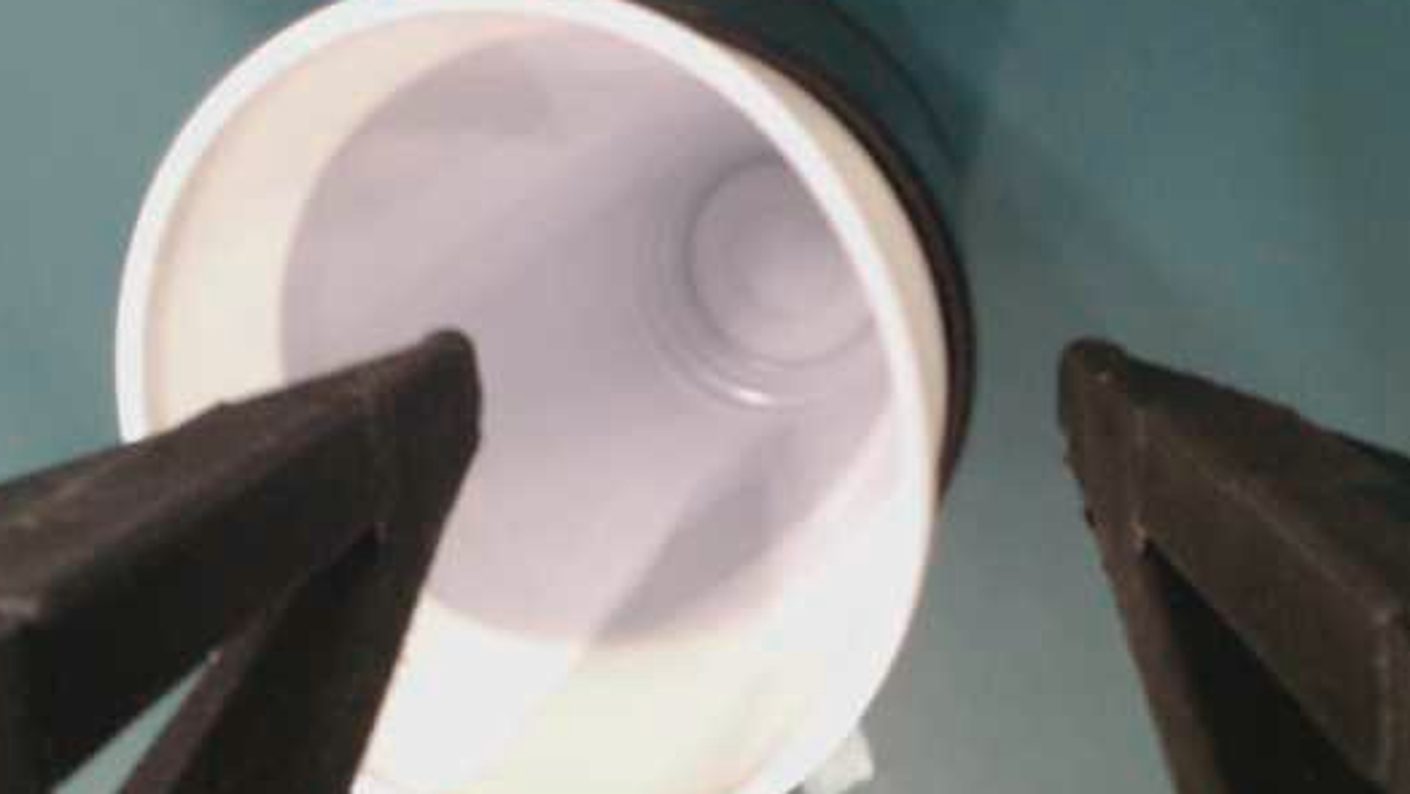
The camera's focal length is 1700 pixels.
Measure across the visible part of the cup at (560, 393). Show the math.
Actual size ~ 7.4 cm
Edges: (316, 12), (806, 778)
Apparent size = sqrt((806 - 316)**2 + (778 - 12)**2) = 909 px
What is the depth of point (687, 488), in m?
0.192
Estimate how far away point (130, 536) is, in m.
0.075
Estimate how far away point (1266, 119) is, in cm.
21.2
